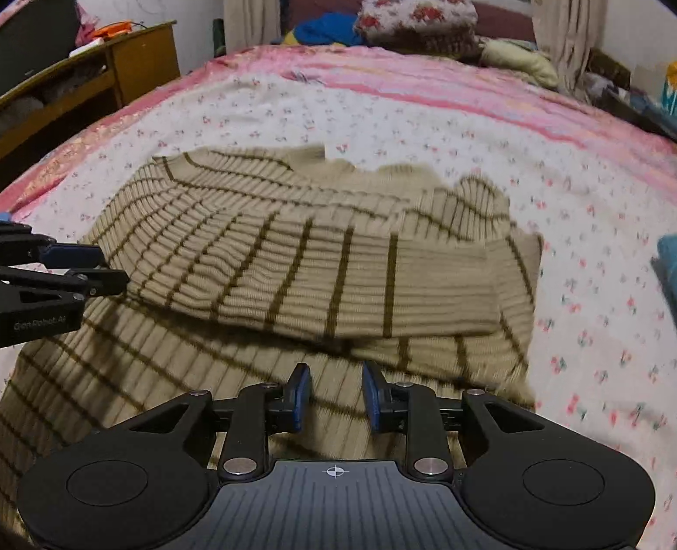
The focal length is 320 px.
- how far is the point at x=186, y=316 from the point at x=249, y=315 in real life
(in millimeters) Roughly is fine.
- 52 millimeters
- Has the point at x=265, y=216 got more than 130 millimeters of space between it and the camera?
- Yep
- Can you tell me whether the point at x=490, y=302 or the point at x=204, y=527 is closer to the camera?
- The point at x=204, y=527
- So is the point at x=146, y=281 further from the camera than 380 millimeters, would you say?
- Nope
